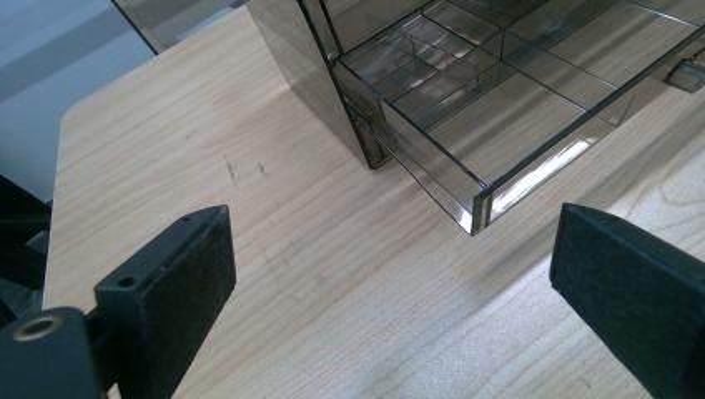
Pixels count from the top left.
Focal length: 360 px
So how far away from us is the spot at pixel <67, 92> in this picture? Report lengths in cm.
112.9
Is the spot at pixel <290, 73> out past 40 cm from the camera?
No.
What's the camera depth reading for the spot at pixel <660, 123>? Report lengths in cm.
17.5
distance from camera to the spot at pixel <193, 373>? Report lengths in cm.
17.2
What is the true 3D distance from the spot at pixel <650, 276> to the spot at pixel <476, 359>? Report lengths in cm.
9.0
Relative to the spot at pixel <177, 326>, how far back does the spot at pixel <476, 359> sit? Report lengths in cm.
7.0
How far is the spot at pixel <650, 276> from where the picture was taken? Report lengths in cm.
6.4
